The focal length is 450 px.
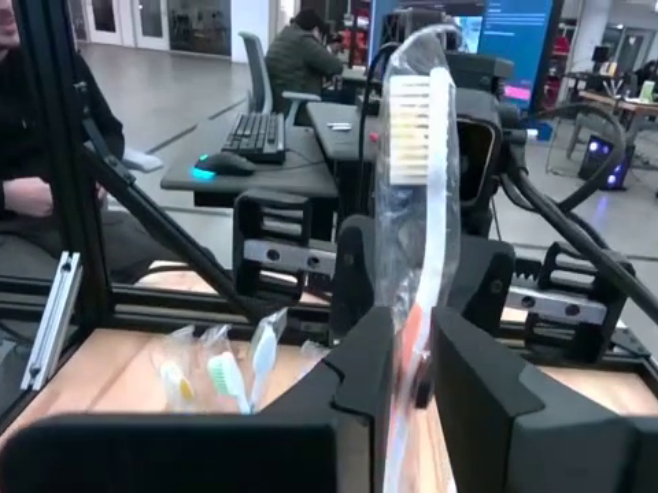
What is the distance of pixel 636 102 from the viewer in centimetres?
414.5

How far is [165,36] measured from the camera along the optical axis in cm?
560.1

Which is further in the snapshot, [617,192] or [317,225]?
[617,192]

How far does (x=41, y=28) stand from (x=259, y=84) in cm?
263.1

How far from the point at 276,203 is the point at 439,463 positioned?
0.35 metres

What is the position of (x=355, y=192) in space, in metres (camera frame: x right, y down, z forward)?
(0.058, -0.114, 0.942)

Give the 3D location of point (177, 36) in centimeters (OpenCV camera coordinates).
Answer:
(-183.3, -256.8, 559.8)

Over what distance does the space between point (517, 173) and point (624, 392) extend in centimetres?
49.6

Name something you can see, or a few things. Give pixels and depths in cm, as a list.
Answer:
- wrapped toothbrush (411, 163): 11.9 cm

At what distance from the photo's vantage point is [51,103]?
464mm

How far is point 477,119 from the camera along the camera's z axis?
0.19 metres

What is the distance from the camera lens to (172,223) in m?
0.53

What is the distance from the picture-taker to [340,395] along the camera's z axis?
63 mm

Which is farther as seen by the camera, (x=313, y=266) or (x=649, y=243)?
(x=649, y=243)

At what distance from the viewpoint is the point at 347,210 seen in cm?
96.0

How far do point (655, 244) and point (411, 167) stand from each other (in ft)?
13.03

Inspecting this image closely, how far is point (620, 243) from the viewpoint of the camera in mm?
3174

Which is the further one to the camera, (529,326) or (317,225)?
(317,225)
